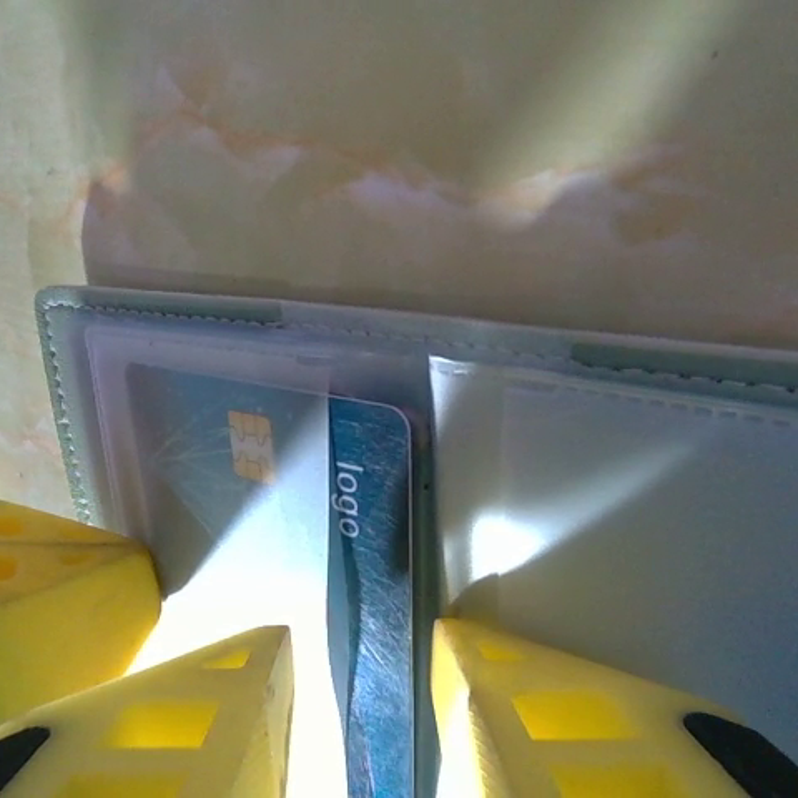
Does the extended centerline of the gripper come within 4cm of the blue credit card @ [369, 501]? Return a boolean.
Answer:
true
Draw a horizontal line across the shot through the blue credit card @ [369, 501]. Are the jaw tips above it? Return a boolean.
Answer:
false
